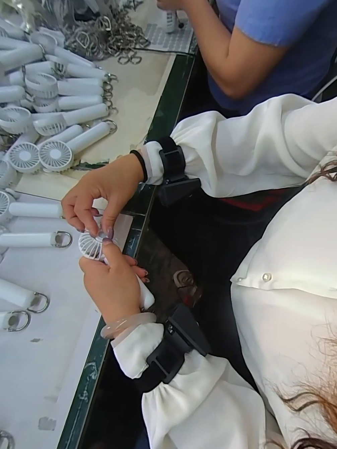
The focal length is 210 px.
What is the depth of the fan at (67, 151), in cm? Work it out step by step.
Opposite edges: (39, 158), (116, 130)
Physical size: about 16.4 cm
Size in the image = sqrt((116 - 39)^2 + (158 - 130)^2) = 82 px
Distance from the camera = focal length * physical size / size in the image = 210 * 16.4 / 82 = 42.0 cm
